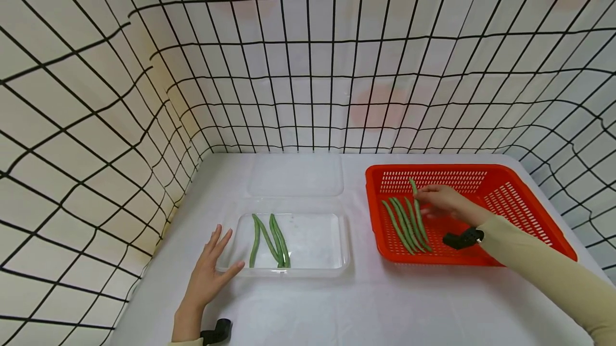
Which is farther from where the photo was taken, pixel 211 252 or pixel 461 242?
pixel 211 252

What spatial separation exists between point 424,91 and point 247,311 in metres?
0.690

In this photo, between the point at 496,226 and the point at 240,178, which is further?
the point at 240,178

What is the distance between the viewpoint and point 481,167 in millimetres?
573

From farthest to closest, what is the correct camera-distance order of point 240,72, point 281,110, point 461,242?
point 281,110, point 240,72, point 461,242

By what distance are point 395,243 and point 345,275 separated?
0.497ft

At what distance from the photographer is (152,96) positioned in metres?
0.502

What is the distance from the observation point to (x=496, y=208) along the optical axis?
574 mm

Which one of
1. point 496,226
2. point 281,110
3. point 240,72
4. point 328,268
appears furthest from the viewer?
point 281,110

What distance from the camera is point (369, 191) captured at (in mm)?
541

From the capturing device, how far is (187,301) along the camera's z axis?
1.372 feet

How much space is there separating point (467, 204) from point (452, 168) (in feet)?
0.625

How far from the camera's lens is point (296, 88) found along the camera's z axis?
0.614 m

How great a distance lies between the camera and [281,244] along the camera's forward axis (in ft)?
1.835

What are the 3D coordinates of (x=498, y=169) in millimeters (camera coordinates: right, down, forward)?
(471, -12, 561)

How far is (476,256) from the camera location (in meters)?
0.435

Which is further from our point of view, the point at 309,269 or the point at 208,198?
the point at 208,198

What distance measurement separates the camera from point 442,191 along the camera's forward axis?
48.1 centimetres

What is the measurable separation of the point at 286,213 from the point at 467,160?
22.49 inches

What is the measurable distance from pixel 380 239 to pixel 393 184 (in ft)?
0.741

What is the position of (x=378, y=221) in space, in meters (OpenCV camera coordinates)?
(0.159, 0.111, 0.490)

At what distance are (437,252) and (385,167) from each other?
0.246m

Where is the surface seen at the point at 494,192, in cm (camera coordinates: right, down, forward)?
(48.1, 5.2, 58.3)
